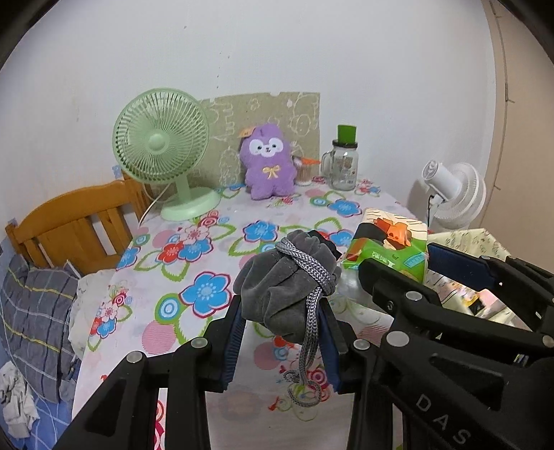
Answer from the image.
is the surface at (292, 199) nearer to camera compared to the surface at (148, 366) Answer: no
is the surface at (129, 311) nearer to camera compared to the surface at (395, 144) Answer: yes
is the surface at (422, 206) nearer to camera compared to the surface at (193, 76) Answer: no
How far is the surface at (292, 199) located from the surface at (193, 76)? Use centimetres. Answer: 47.3 cm
